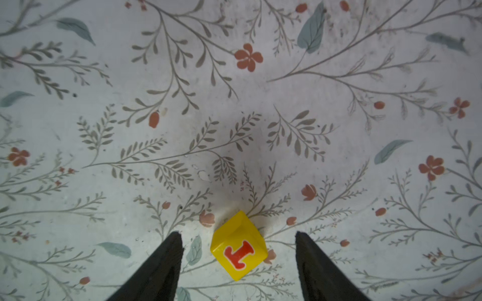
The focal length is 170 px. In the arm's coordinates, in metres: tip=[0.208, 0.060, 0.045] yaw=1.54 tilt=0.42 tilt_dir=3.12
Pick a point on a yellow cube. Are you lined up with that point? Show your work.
Yellow cube: pixel (238, 245)
Going straight down, the gripper lands at: (240, 225)
Error right in the image ≈ -0.002 m
Error up in the image ≈ -0.012 m
Image right, in the arm's axes = (cos(yaw), sin(yaw)) = (cos(1.54), sin(1.54)) = (0.031, 1.000)
Image up, in the arm's axes = (-sin(yaw), cos(yaw)) = (-1.000, 0.031)
Move = error right * image right + error up * image up = -0.002 * (0.031, 1.000) + (-0.012) * (-1.000, 0.031) = (0.012, -0.002) m
New position = tip + move = (0.208, 0.060) + (0.012, -0.002) = (0.220, 0.058) m
Distance to move = sqrt(0.012^2 + (-0.002)^2) = 0.012 m
Lined up (within 0.02 m)? 0.012 < 0.02, so yes
